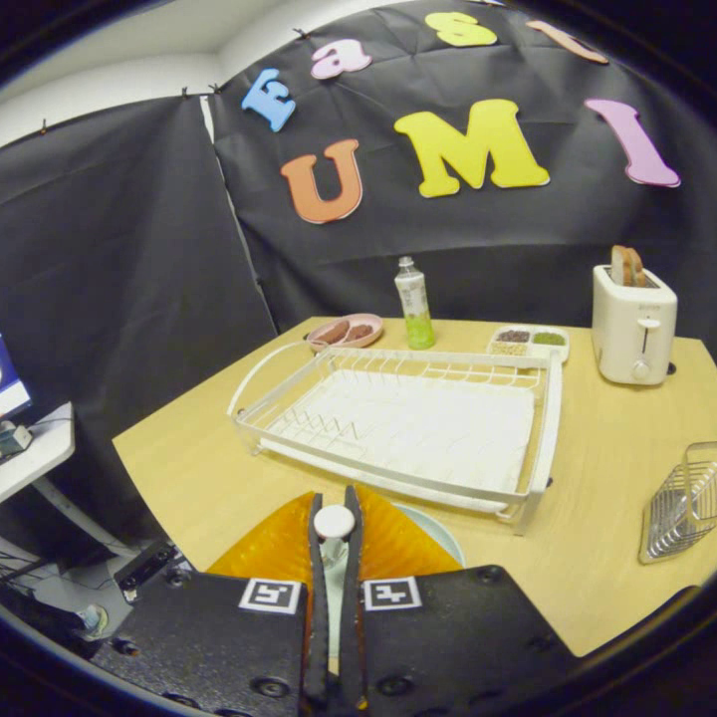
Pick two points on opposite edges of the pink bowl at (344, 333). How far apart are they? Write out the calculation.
Real size ≈ 20.5 cm
Edge pixels: (306, 334), (384, 328)
Apparent size = sqrt((384 - 306)^2 + (334 - 328)^2) = 78 px
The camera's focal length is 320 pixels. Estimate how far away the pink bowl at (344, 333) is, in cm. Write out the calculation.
Distance = focal length * real size / apparent size = 320 * 20.5 / 78 = 84.1 cm
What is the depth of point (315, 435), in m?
0.449
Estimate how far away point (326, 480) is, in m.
0.367
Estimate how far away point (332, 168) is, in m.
0.787
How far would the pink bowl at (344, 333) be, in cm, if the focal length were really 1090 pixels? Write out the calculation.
Distance = focal length * real size / apparent size = 1090 * 20.5 / 78 = 286.5 cm
